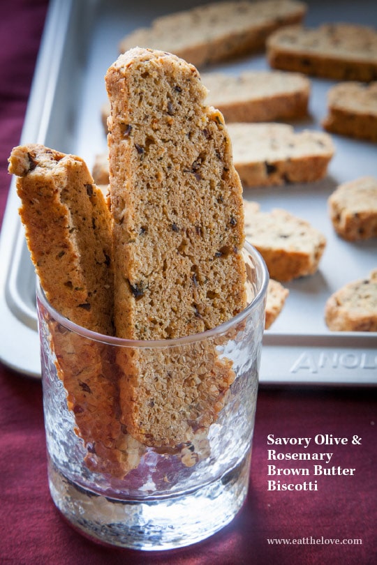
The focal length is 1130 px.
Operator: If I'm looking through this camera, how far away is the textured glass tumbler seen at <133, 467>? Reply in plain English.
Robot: 39.7 cm from the camera.
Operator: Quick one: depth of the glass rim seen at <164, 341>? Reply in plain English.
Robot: 36.8 cm or so.
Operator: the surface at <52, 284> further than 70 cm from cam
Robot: no
